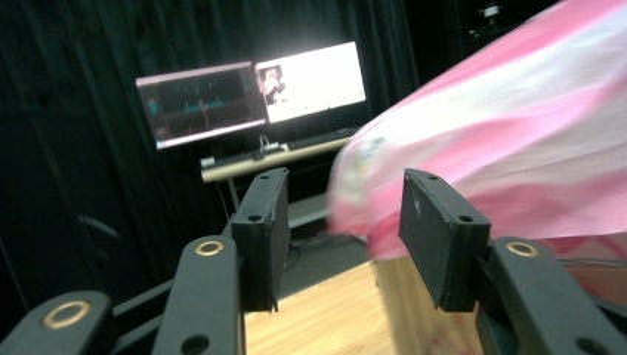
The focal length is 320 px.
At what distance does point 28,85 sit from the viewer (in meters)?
1.636

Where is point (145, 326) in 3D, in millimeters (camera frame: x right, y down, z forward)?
(-32, 28, 60)

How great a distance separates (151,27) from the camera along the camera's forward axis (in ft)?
5.861

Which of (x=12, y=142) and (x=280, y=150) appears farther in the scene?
(x=280, y=150)

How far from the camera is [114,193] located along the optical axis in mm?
1690

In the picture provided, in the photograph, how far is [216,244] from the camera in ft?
0.231

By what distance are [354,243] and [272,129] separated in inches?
35.00

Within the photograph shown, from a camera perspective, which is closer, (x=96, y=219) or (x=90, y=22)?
(x=96, y=219)

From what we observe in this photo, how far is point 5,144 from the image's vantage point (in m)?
1.097

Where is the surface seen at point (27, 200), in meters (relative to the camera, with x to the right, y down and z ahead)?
(-1.016, 0.077, 1.128)

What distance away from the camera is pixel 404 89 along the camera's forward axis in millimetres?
2304

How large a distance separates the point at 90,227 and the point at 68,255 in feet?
0.393

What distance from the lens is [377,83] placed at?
225.2cm

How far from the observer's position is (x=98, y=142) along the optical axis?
1674 mm

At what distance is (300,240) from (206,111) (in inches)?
42.38

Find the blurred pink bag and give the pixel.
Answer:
(516,148)

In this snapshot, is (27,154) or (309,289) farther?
(27,154)

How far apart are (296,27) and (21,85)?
152.5cm
